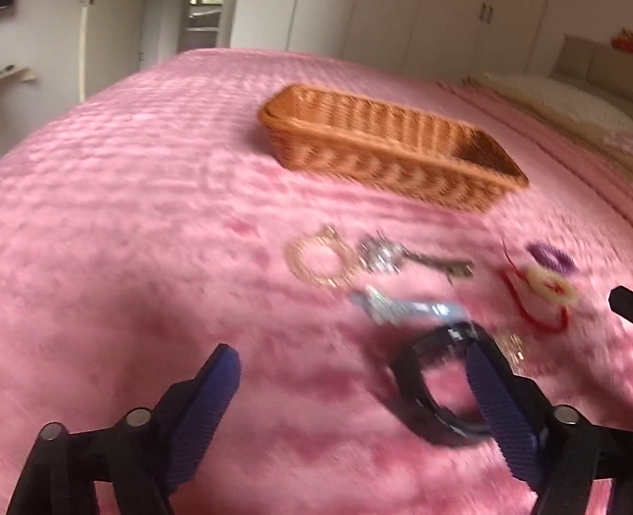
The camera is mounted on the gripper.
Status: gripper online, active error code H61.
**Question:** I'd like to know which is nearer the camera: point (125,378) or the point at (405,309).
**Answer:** point (125,378)

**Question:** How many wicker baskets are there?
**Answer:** There is one wicker basket.

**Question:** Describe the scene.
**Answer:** A bed with a pink cover holds a woven basket and a scattering of small accessories, including a black ring-shaped item and a red cord. Two dark gripper fingers reach in from the bottom of the view. Pale cupboards and a doorway are in the background.

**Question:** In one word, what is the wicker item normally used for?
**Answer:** Storage

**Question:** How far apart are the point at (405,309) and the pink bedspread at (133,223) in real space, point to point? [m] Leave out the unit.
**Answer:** 0.208

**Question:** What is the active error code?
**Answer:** The active error code is H61.

